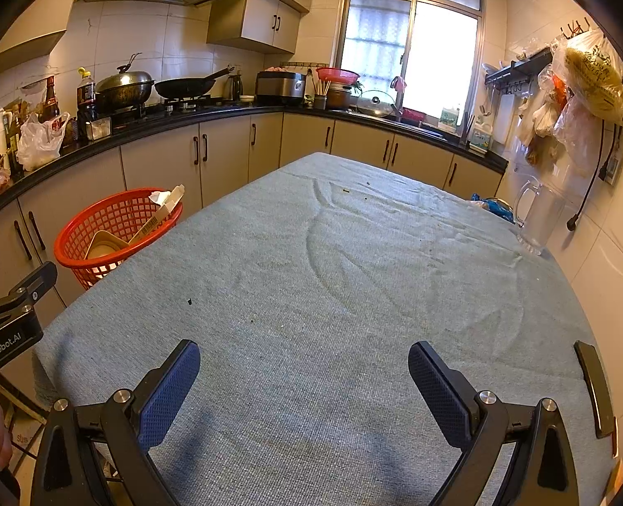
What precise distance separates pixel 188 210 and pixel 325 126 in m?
0.971

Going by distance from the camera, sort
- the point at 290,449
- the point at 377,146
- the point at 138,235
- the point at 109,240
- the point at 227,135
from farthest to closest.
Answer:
the point at 377,146 > the point at 227,135 > the point at 138,235 > the point at 109,240 > the point at 290,449

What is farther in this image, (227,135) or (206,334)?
(227,135)

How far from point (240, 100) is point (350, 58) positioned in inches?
40.30

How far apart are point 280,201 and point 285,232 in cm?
8.9

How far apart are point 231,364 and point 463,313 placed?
0.233 meters

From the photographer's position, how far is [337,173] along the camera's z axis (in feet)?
1.730

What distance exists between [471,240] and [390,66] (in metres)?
1.972

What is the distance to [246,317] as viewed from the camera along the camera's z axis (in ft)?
0.627

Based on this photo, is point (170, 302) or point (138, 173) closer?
point (170, 302)

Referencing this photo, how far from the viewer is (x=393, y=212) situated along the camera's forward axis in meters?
0.408

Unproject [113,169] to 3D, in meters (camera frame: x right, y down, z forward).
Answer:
(-0.644, -0.287, 0.614)

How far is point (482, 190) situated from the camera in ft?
4.097

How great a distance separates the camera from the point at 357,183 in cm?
49.3

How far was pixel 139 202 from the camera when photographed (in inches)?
14.16

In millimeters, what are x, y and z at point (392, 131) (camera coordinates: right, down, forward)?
(480, -722, 1328)

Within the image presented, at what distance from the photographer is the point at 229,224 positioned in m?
0.295

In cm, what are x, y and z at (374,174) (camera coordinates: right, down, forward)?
(14.8, -18.5, 56.5)

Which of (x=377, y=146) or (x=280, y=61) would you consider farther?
(x=280, y=61)

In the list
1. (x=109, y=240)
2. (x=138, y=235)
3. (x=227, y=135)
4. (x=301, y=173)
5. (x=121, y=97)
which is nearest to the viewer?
(x=109, y=240)

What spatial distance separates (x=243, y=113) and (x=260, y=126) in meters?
0.195

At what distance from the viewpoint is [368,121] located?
1355mm

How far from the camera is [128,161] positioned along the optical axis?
658 mm
